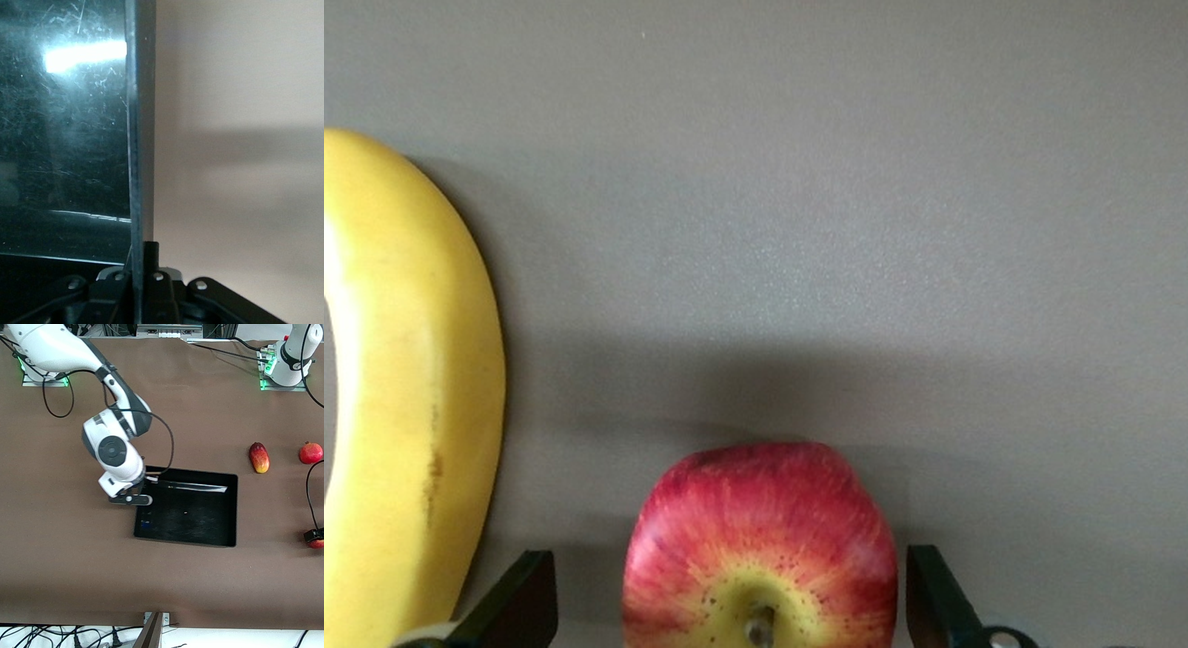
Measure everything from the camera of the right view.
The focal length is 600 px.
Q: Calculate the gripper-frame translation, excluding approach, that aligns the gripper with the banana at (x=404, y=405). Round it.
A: 8cm to the left, 5cm up
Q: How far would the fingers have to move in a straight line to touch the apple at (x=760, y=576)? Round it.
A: 4cm
